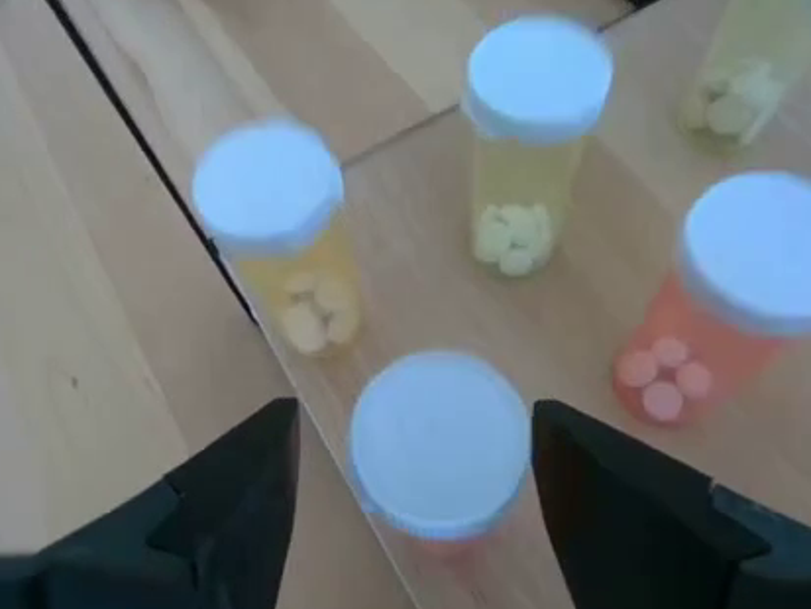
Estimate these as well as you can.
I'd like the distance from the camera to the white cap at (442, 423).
around 89 mm
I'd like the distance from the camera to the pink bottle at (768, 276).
around 93 mm
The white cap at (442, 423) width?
around 24 mm
